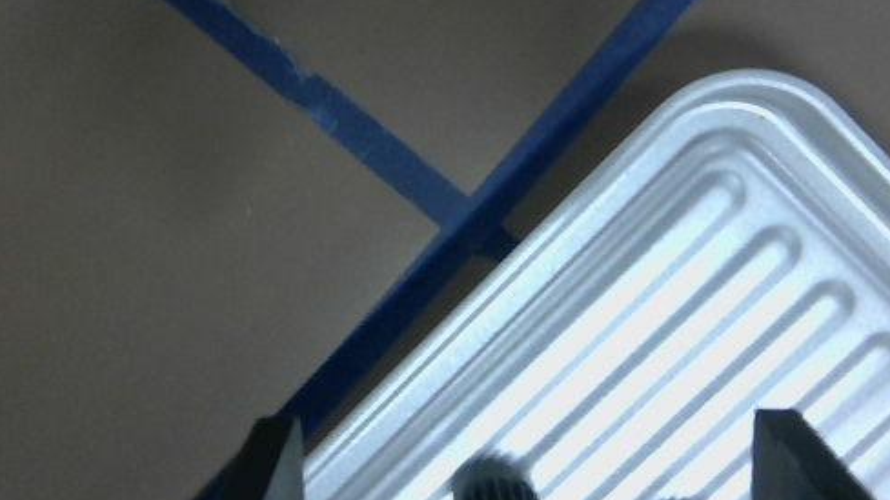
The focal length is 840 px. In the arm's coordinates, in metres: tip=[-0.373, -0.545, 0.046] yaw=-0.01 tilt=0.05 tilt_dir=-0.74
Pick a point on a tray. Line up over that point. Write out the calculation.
Tray: at (747, 248)
Going straight down, the gripper lands at: (503, 354)
Error right in the picture: about 0.059 m
Error up in the picture: about 0.026 m
Picture right, in the arm's axes = (cos(yaw), sin(yaw)) = (cos(-0.01), sin(-0.01)) = (1.000, -0.010)
Picture up, in the arm's axes = (-sin(yaw), cos(yaw)) = (0.010, 1.000)
Move = error right * picture right + error up * picture up = 0.059 * (1.000, -0.010) + 0.026 * (0.010, 1.000) = (0.059, 0.025) m
Target = tip + move = (-0.373, -0.545) + (0.059, 0.025) = (-0.314, -0.520) m
Length of the move = sqrt(0.059^2 + 0.025^2) = 0.064 m
Lined up to begin with (within 0.02 m)? 0.064 >= 0.02, so no
